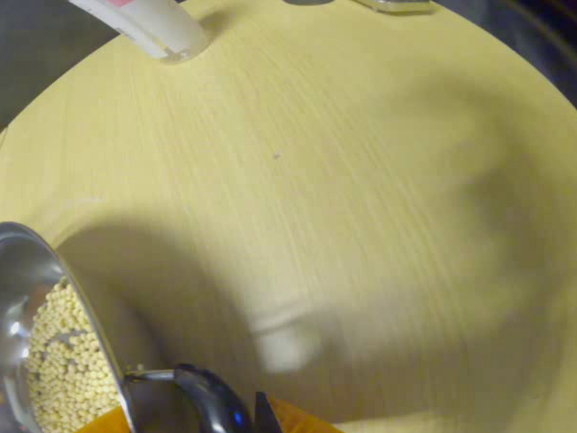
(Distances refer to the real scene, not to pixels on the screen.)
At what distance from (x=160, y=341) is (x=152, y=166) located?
142 mm

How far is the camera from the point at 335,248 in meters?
0.159

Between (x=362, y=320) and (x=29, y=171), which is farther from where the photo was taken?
(x=29, y=171)

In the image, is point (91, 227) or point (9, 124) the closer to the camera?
point (91, 227)

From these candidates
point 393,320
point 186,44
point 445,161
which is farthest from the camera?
point 186,44

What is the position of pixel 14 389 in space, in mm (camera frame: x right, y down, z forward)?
(-238, 169, 151)

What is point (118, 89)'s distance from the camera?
0.269 meters

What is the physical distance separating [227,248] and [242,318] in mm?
46

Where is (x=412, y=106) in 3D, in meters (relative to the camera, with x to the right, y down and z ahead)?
(0.084, -0.083, 0.179)

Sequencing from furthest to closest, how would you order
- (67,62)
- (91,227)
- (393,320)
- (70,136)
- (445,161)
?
(67,62), (70,136), (91,227), (445,161), (393,320)

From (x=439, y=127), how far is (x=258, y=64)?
14.4 centimetres

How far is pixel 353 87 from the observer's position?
19.5cm

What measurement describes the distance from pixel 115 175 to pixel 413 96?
9.14 inches

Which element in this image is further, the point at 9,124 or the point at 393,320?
the point at 9,124

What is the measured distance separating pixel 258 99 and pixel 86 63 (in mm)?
324

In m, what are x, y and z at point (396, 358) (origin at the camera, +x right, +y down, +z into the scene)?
(0.058, 0.073, 0.132)

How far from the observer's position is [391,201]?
0.162m

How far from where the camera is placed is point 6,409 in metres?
0.135

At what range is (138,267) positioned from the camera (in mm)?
184

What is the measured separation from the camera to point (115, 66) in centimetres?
29.2

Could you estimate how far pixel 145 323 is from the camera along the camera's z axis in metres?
0.167

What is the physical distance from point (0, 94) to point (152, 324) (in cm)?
49.0

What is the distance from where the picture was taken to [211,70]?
236mm
